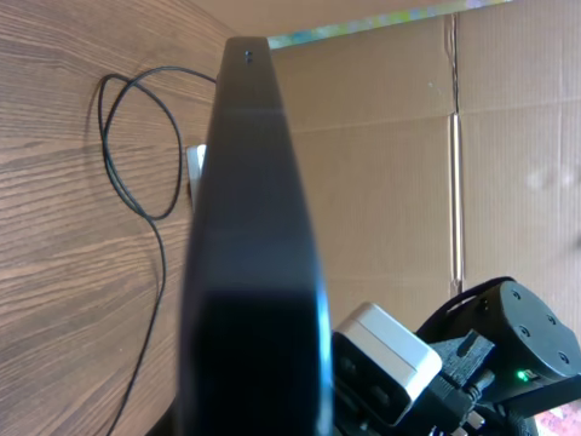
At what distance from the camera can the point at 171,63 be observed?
0.62 meters

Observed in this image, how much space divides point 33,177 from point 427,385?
39.4cm

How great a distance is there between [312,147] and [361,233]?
0.812 ft

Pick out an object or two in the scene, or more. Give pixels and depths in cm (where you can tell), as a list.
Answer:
- phone (253, 244)
- cardboard wall (495, 159): 90.4 cm

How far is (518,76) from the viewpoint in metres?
0.87

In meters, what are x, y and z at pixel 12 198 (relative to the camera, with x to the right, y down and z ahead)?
(-0.267, -0.019, 0.353)

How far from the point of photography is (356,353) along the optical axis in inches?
6.67

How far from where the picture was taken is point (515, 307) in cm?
23.2

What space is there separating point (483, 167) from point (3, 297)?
91.8cm

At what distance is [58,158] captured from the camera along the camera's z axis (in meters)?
0.41

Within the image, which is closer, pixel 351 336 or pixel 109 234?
pixel 351 336

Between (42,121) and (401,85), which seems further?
(401,85)

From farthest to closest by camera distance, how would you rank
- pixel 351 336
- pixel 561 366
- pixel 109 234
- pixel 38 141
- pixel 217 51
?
pixel 217 51
pixel 109 234
pixel 38 141
pixel 561 366
pixel 351 336

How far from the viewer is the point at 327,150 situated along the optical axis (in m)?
1.00

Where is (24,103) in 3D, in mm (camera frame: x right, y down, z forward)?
(-266, -115, 369)

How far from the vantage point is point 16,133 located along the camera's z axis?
0.36m

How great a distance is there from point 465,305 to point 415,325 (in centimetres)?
80.1

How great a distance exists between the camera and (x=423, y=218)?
37.78 inches
